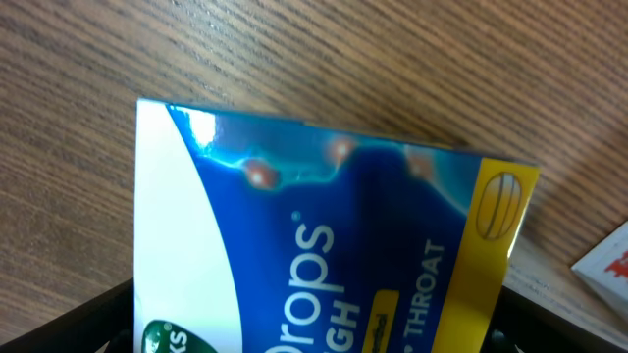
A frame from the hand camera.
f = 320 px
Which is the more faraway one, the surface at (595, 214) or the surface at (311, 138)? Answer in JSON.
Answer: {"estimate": "surface at (595, 214)"}
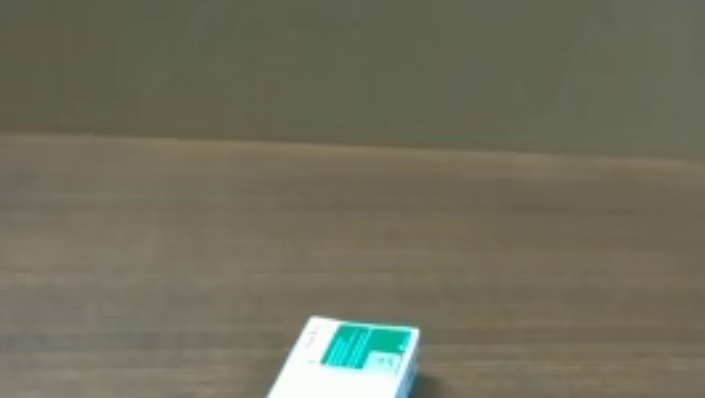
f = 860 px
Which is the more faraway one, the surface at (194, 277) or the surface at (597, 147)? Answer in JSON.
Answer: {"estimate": "surface at (597, 147)"}
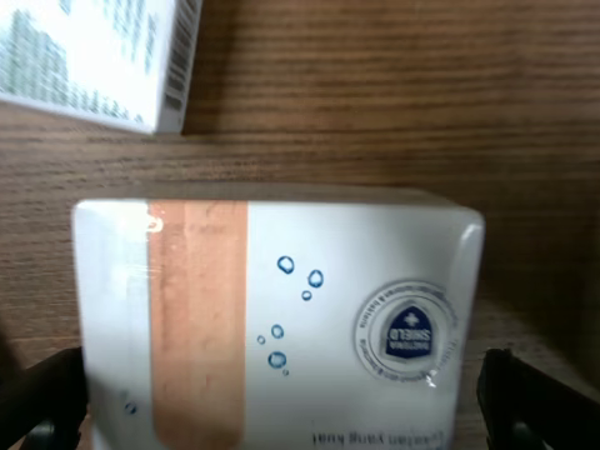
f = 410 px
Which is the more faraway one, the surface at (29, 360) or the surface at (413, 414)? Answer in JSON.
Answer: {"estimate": "surface at (29, 360)"}
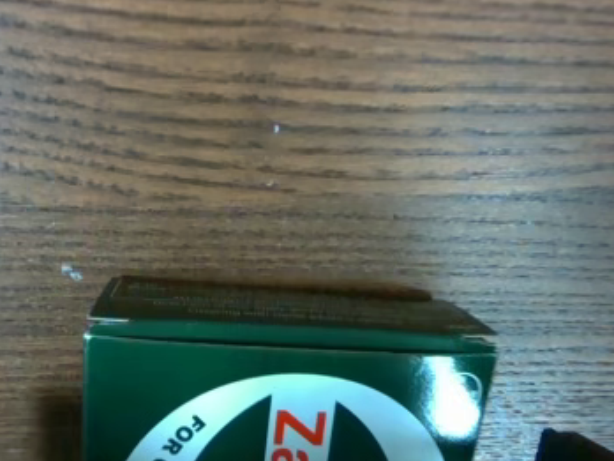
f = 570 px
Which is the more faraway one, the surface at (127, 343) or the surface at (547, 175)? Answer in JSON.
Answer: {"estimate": "surface at (547, 175)"}
